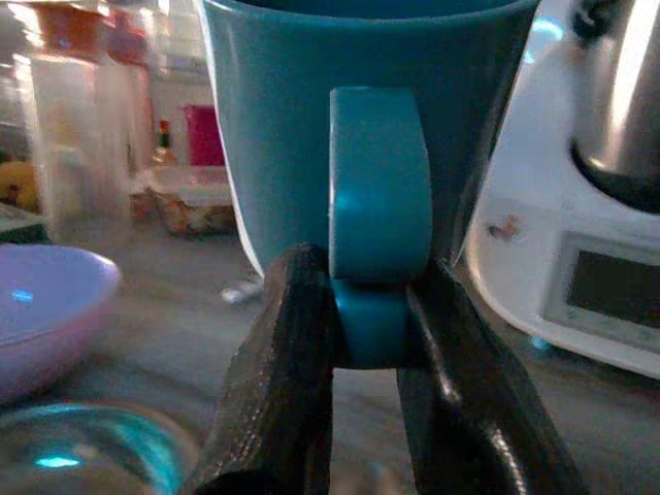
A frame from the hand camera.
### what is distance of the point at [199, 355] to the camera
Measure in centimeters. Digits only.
33.1

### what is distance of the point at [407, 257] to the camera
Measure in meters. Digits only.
0.067

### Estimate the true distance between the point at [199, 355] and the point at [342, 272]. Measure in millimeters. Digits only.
294

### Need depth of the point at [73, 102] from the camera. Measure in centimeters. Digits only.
47.1

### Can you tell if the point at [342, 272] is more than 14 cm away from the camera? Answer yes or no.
No

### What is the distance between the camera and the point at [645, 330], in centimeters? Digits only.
30.0

